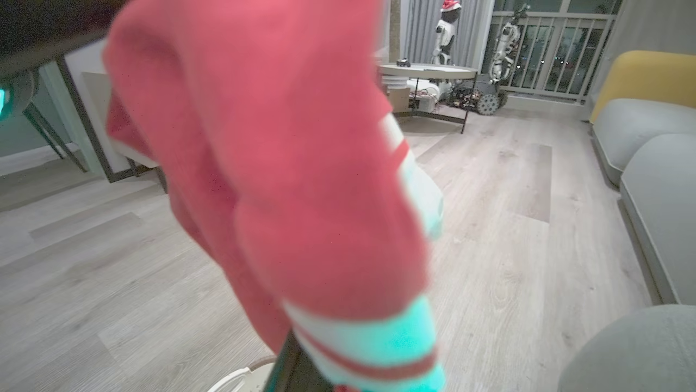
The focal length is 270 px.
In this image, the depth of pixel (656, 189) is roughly 0.97 m.
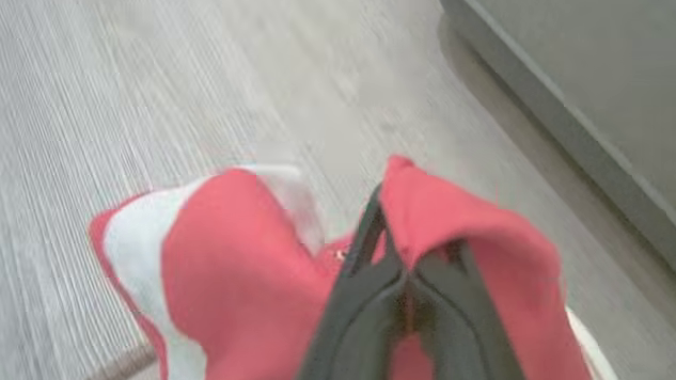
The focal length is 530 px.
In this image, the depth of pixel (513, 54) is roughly 0.46 m.
